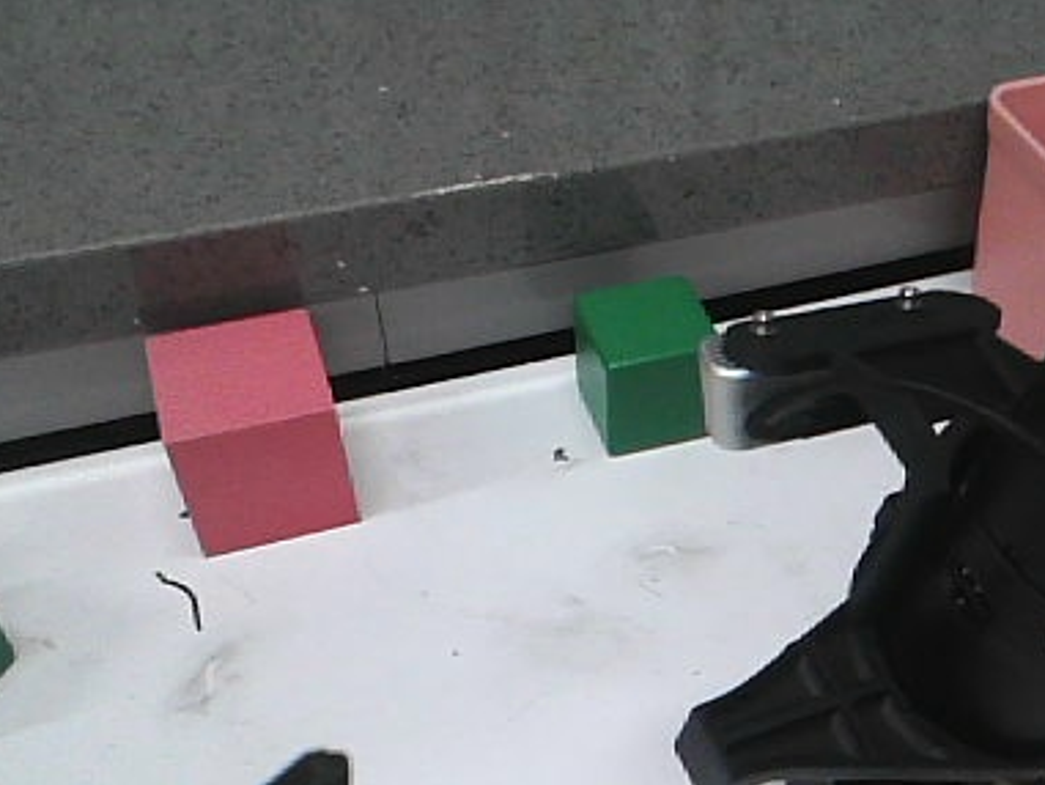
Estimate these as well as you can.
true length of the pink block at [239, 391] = 3.2 in.
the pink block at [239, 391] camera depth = 19.0 in.
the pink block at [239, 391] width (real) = 2.2 in.
